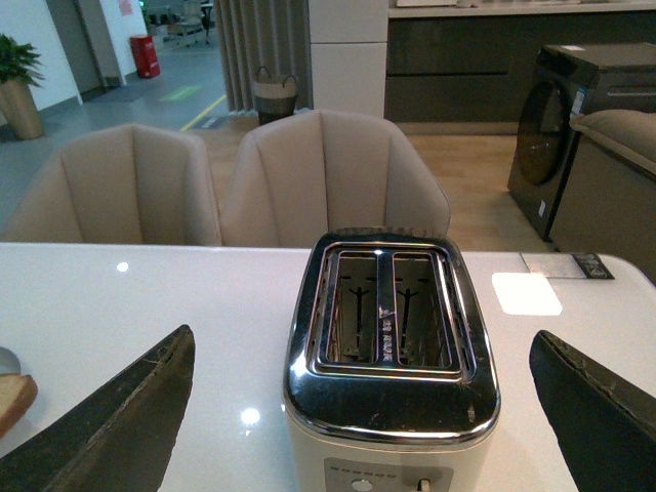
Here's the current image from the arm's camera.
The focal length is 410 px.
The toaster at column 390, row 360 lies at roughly 30 cm from the camera.
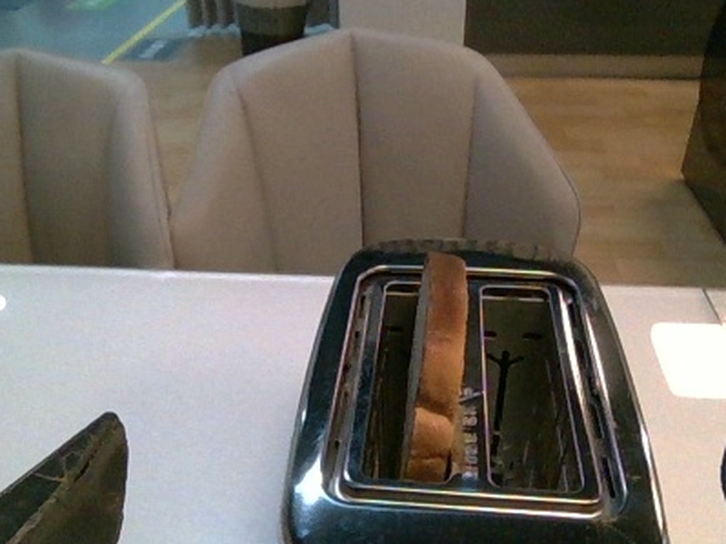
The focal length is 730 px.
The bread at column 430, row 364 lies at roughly 31 cm from the camera.
